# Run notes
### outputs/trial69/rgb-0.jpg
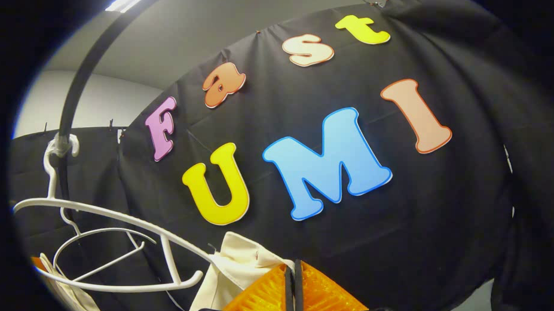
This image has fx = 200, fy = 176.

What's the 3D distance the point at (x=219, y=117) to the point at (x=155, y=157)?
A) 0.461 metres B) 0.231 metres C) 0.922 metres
A)
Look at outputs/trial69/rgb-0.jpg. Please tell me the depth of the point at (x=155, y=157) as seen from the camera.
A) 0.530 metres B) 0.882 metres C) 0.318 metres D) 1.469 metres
B)
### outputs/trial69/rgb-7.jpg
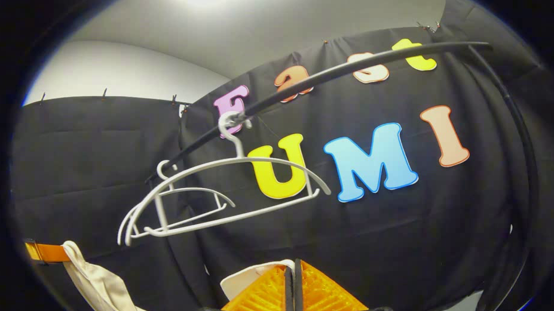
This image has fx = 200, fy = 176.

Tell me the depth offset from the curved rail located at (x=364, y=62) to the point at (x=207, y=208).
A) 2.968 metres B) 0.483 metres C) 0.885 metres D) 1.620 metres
C)
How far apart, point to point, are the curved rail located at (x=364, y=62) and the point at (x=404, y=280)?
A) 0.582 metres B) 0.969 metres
B)
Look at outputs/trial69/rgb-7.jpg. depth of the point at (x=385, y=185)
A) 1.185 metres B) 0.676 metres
B)
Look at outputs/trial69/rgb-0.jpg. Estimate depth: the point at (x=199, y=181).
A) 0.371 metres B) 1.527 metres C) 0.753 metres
C)
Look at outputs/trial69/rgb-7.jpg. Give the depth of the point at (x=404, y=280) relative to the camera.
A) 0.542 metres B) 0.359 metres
A)
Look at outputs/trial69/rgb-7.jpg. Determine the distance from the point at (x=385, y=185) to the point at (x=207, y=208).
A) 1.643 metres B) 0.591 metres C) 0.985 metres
C)
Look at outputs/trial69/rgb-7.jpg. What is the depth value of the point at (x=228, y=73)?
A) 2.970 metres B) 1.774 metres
A)
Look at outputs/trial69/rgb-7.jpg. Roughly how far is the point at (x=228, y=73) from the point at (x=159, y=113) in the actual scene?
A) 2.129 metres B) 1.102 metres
A)
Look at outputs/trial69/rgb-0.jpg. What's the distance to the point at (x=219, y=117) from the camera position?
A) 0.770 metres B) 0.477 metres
A)
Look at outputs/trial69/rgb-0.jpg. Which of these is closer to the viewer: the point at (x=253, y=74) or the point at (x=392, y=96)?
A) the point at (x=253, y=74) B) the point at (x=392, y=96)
B)
